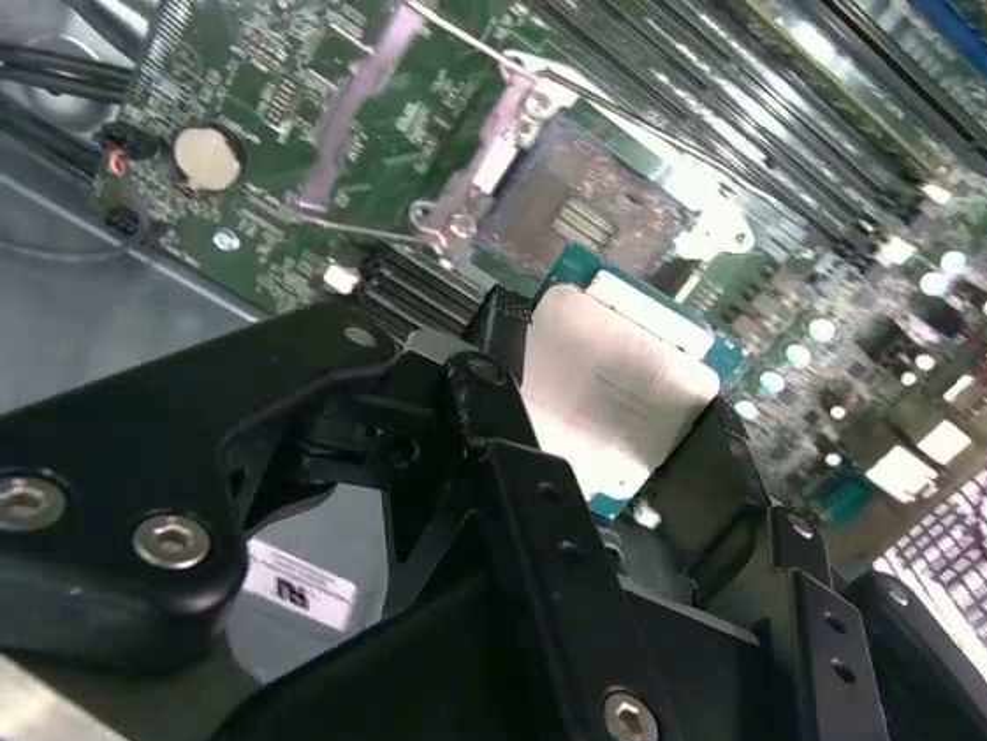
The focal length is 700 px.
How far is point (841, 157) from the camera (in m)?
0.230
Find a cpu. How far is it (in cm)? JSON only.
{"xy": [620, 393], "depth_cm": 15.0}
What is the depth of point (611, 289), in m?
0.141
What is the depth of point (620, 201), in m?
0.236
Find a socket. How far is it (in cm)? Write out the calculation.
Position in the image: (581, 192)
Opposite edges: (511, 176), (646, 277)
Span in the image = sqrt((646 - 511)^2 + (277 - 176)^2) = 169 px
Real span: about 5.8 cm
Depth = focal length * real span / span in the image = 700 * 5.8 / 169 = 24.0 cm
